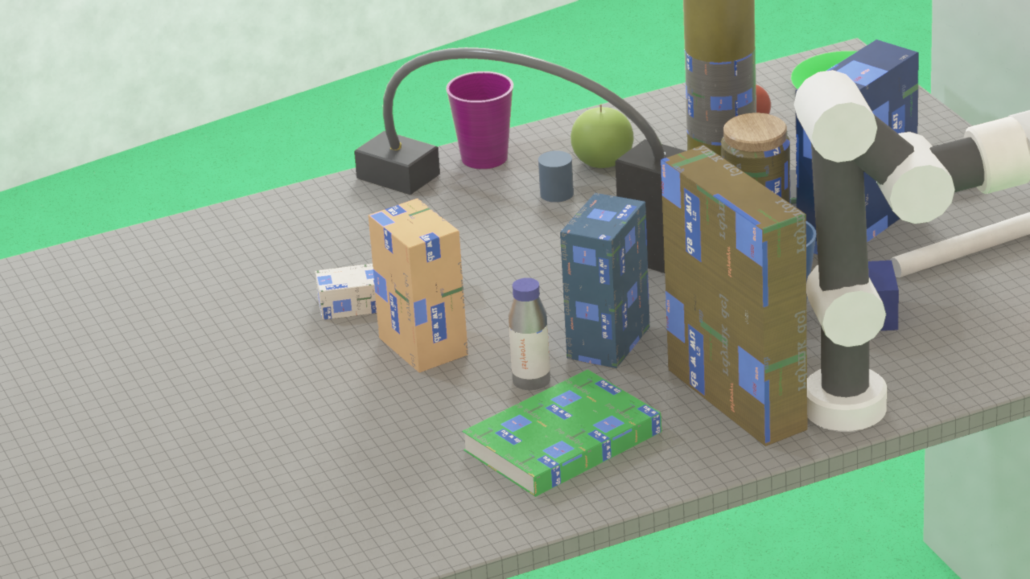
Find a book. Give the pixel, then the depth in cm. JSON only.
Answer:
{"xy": [562, 432], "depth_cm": 333.0}

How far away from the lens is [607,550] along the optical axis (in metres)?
4.70

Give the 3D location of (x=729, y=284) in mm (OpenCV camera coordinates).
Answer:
(229, -6, 3287)

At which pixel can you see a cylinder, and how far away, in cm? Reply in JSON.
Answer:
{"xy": [555, 176], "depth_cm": 380.3}

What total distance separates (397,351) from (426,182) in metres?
0.40

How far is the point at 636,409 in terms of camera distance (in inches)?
132.30

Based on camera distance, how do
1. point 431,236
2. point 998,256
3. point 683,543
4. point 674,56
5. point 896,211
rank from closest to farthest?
point 896,211
point 431,236
point 998,256
point 683,543
point 674,56

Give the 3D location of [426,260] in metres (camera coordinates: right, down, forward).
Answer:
(-0.098, -0.033, 3.433)

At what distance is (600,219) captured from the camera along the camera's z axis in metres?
3.44

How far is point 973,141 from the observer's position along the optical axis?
10.543 feet

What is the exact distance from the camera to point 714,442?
131.58 inches

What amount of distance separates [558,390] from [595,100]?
2622 millimetres

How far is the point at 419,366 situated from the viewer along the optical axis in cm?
349.2

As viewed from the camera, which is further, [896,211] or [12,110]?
[12,110]

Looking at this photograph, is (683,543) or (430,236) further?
(683,543)

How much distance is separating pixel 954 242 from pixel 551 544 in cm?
72.4

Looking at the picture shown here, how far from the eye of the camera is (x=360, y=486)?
3.31 m

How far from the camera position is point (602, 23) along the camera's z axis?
6271 mm

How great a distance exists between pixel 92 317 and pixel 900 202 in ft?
3.33
